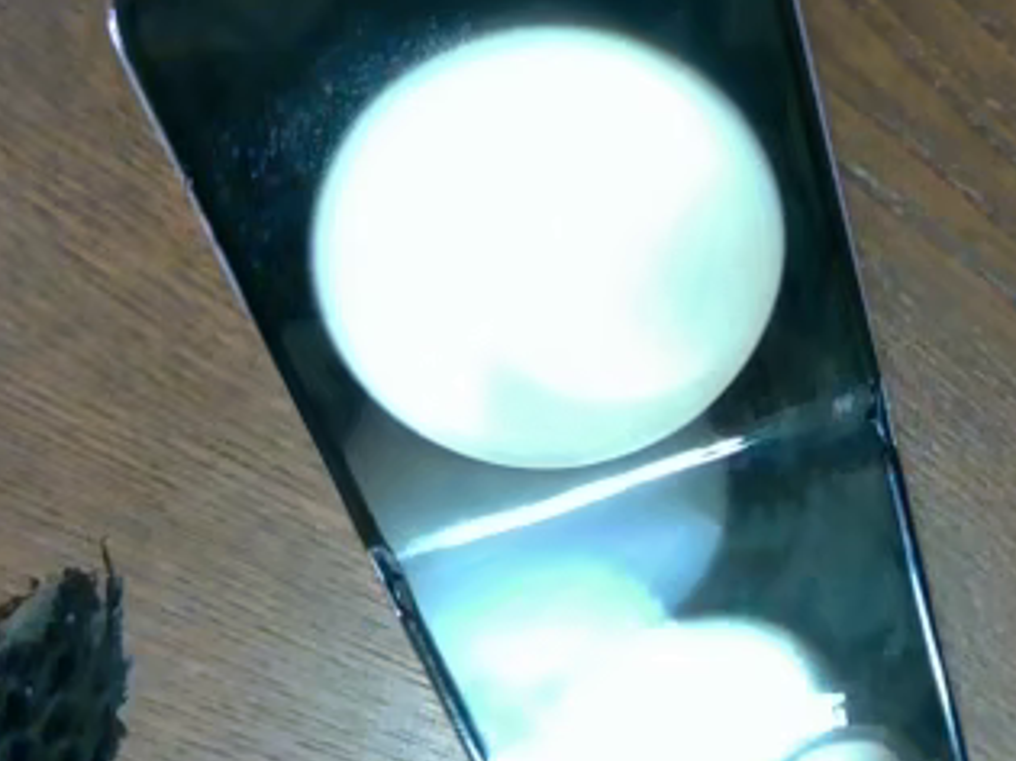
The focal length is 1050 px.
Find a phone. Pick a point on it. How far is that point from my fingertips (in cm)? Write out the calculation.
Where the fingertips would meet: pixel (616, 651), depth ≈ 9.5 cm
Phone: pixel (472, 66), depth ≈ 11.8 cm
Forward = object depth − fingertip depth = 11.8 − 9.5 = 2.3 cm
Right of the fingertips ≈ -1.7 cm
Down from the fingertips ≈ -5.8 cm
Total distance = √(forward² + right² + down²) = √(2.3² + (-1.7)² + (-5.8)²) = 6.5 cm
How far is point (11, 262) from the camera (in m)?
0.129
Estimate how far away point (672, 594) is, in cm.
14.6
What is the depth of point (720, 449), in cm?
14.0
